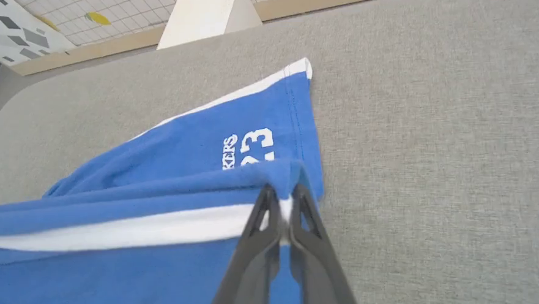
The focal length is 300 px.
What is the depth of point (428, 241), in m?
0.186
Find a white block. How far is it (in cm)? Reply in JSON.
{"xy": [212, 13], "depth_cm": 80.3}
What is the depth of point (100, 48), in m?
1.174
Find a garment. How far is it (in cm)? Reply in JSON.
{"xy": [95, 261], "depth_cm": 23.4}
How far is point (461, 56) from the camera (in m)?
0.238
